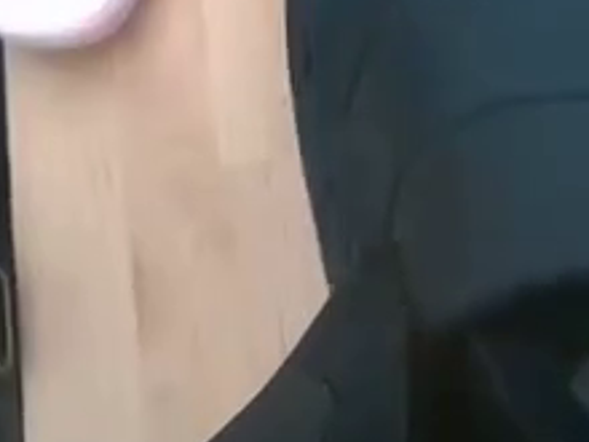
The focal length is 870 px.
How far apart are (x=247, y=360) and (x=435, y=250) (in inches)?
10.26

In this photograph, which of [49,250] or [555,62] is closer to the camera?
[555,62]

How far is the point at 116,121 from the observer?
388 mm

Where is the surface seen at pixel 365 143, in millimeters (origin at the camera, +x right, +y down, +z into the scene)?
(10, -11, 124)

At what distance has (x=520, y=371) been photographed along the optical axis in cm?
7.3

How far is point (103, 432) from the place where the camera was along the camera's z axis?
36.2 centimetres

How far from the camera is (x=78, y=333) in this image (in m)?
0.373

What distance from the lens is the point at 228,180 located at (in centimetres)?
36.8

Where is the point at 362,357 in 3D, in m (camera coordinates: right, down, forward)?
(0.006, 0.011, 0.076)

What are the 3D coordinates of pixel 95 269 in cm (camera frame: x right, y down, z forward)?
(-8.4, 2.0, 37.7)

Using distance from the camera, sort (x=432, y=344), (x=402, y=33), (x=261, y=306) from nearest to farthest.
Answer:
(x=432, y=344) < (x=402, y=33) < (x=261, y=306)

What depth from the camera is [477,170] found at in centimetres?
9.9

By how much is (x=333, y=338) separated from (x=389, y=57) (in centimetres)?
5.5

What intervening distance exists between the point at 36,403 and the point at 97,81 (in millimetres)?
141

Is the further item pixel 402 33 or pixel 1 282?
pixel 1 282

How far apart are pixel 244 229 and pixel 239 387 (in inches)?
2.46

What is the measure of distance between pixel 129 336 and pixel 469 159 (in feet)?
0.935

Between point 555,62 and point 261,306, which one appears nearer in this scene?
point 555,62

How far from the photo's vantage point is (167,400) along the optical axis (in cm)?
35.6

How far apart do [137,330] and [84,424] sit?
0.042 m

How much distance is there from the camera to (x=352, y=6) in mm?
135

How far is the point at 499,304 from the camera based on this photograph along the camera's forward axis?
0.286 ft

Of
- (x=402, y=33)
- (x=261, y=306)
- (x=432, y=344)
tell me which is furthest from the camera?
(x=261, y=306)
